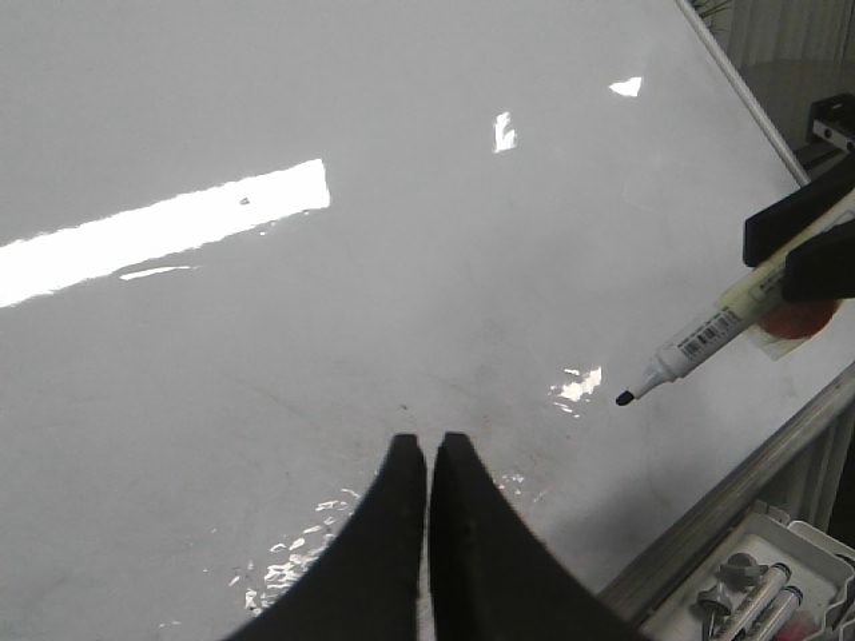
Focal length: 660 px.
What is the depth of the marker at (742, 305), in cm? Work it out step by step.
True size ~ 1.5 cm
Edge pixels: (729, 289), (755, 321)
Size in pixels = sqrt((755 - 729)**2 + (321 - 289)**2) = 41 px
Depth = focal length * true size / size in pixels = 660 * 1.5 / 41 = 24.1 cm
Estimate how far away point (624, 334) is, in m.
0.399
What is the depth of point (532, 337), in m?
0.365
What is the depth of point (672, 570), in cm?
34.4
